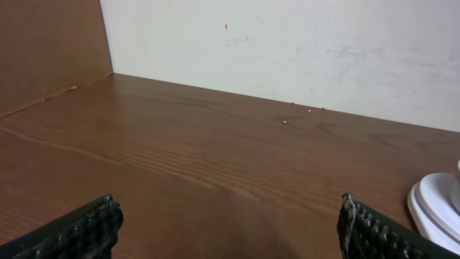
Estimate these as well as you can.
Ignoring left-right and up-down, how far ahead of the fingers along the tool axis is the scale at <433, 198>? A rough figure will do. 0.15 m
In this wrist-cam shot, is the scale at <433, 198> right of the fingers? Yep
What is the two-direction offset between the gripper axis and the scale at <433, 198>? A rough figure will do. 0.25 m to the right, then 0.13 m down
